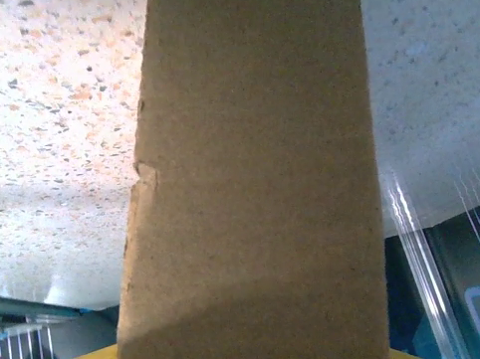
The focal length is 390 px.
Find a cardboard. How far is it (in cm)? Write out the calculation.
Location: (252, 223)
Endpoints: (129, 211), (380, 211)
Span in pixels = 380 - 129 = 251 px
Actual span ≈ 3.8 cm
Distance = focal length × actual span / span in pixels = 390 × 3.8 / 251 = 5.9 cm
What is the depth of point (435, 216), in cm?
66.2
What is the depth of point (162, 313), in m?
0.057
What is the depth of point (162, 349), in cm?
5.6
